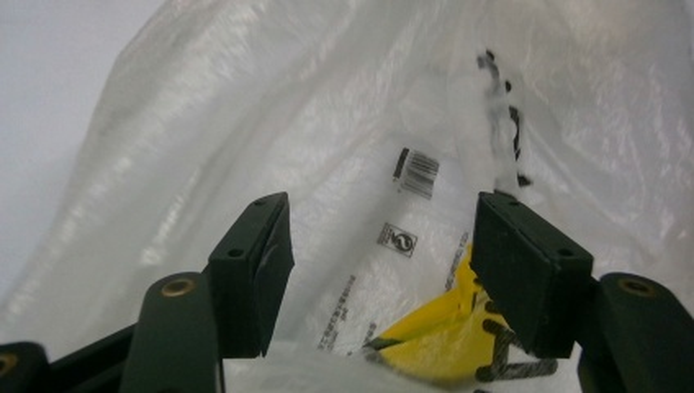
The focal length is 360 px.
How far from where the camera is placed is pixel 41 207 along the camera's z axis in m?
0.19

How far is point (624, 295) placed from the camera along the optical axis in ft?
0.21

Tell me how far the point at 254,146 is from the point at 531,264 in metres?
0.18

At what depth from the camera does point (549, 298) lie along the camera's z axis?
2.78 inches

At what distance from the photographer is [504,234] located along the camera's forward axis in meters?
0.09

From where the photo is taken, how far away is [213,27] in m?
0.25

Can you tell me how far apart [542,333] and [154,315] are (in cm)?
7.5

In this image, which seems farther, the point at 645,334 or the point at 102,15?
the point at 102,15

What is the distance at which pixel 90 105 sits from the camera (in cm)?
22.5

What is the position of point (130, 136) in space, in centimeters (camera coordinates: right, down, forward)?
(-13.4, -3.7, 21.9)

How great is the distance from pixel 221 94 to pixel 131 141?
0.205 feet

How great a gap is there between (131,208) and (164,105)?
0.233 feet

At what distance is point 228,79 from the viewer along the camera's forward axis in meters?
0.24

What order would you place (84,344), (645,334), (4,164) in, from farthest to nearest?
(4,164)
(84,344)
(645,334)

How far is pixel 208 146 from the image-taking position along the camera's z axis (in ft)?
0.72

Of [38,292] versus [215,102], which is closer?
[38,292]

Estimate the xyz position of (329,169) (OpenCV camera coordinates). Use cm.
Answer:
(-1.1, -1.7, 21.6)
